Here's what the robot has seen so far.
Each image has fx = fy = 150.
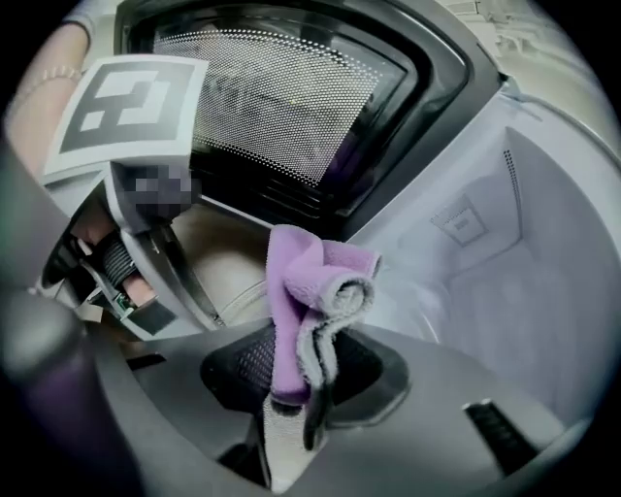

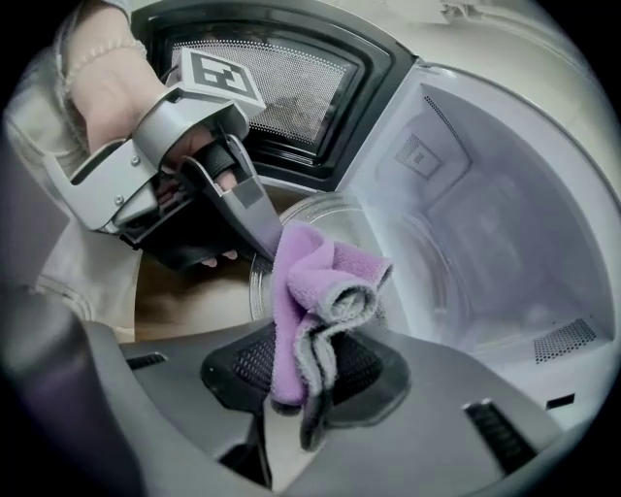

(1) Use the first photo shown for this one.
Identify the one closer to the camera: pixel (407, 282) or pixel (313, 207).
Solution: Pixel (313, 207) is the nearer one.
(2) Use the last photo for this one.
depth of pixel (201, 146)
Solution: Its depth is about 7.0 cm.
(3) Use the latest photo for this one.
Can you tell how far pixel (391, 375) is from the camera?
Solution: Its depth is about 4.4 cm.
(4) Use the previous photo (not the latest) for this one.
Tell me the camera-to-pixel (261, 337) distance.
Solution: 7.6 cm, roughly.
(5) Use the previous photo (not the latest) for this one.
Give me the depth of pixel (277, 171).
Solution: Depth: 13.1 cm.
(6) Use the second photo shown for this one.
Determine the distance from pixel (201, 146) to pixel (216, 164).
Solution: Straight line: 1.7 cm.
